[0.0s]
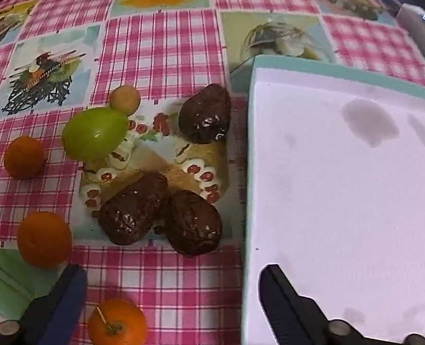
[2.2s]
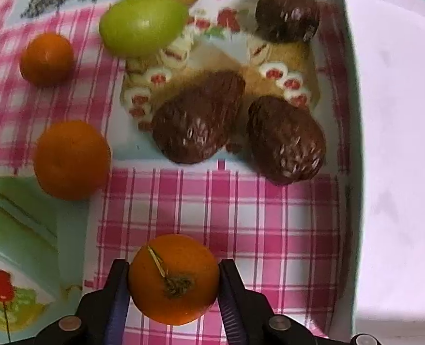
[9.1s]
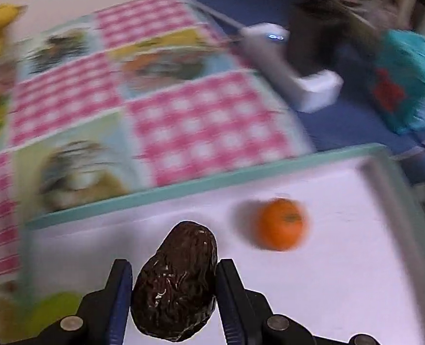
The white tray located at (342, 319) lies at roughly 17.1 cm from the camera.
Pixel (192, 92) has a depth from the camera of 26.7 cm.
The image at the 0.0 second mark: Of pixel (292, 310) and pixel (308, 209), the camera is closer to pixel (292, 310).
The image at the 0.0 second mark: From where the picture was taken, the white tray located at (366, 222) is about 19.4 cm away.
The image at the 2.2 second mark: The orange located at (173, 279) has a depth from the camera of 9.8 cm.
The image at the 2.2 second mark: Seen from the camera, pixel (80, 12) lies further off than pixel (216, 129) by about 5.4 cm.
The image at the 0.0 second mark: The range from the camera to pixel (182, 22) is 27.8 cm.
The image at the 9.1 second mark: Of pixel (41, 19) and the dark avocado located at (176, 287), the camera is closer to the dark avocado located at (176, 287).
